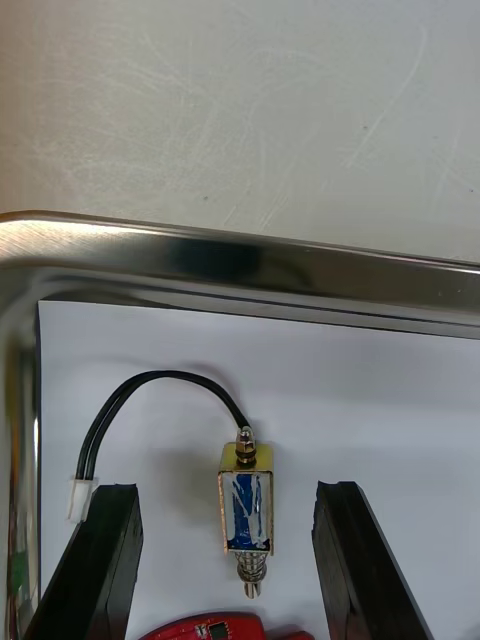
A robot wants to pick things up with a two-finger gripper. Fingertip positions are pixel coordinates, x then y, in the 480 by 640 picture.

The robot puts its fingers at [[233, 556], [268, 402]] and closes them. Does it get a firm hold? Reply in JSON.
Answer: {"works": false, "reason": "finger_hits_object"}

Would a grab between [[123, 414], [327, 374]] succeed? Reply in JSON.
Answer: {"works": false, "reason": "misses"}

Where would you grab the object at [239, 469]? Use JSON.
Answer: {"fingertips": [[183, 503], [304, 496]]}

